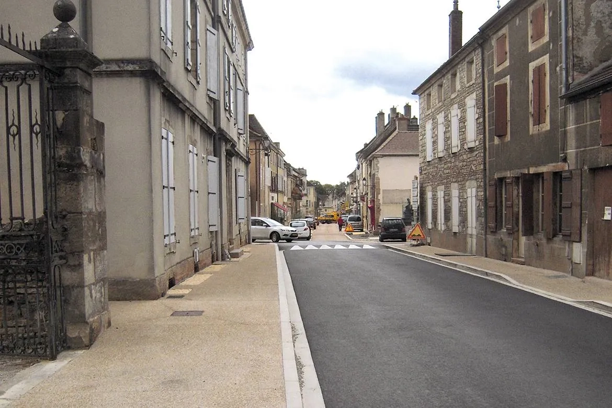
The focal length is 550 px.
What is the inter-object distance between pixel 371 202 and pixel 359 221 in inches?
412

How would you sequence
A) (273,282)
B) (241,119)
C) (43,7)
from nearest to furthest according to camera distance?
(43,7) < (273,282) < (241,119)

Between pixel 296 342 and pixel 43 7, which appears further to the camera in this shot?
pixel 43 7

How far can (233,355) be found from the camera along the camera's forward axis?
5.84m

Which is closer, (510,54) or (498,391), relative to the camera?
(498,391)

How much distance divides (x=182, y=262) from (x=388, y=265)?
22.3ft

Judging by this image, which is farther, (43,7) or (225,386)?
(43,7)

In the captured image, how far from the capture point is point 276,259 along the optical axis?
17844 millimetres

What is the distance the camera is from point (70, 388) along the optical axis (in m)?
4.75

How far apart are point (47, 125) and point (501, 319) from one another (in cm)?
653

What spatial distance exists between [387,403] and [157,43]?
750 centimetres

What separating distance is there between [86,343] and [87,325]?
207mm

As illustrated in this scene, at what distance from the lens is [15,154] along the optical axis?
883cm

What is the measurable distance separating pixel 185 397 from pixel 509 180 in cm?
1422

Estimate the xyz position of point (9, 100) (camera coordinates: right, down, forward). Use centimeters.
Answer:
(-489, -171, 903)

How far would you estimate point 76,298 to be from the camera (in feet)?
19.6

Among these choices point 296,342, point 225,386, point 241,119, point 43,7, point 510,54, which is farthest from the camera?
point 241,119

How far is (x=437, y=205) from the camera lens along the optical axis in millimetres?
24688

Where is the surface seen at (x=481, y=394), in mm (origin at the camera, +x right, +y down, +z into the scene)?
(1526, 1653, 4766)

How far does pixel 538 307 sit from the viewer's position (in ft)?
29.4

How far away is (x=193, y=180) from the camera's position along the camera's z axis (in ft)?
42.6

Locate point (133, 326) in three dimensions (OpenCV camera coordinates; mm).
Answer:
(-2260, 1603, 7164)

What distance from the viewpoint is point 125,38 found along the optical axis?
9.32 meters
